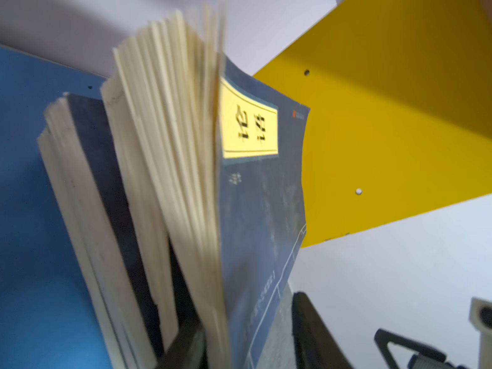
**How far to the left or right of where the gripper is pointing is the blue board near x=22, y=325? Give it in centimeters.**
About 10.1 centimeters to the left.

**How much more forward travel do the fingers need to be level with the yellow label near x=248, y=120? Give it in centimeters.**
Still 4.4 centimeters.

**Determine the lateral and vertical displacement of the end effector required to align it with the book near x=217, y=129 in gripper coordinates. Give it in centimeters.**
To center the book near x=217, y=129 on the tool axis, the gripper moves 0.9 centimeters to the left and 7.2 centimeters up.

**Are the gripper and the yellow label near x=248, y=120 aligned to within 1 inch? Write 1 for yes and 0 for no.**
0

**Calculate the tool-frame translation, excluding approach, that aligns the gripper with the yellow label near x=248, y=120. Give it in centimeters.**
You'd move 0.1 centimeters to the right and 6.8 centimeters up.

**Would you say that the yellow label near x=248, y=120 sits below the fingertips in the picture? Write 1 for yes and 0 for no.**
0.

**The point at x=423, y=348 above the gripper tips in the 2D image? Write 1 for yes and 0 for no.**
0.

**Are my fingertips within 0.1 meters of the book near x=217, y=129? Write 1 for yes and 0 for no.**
1

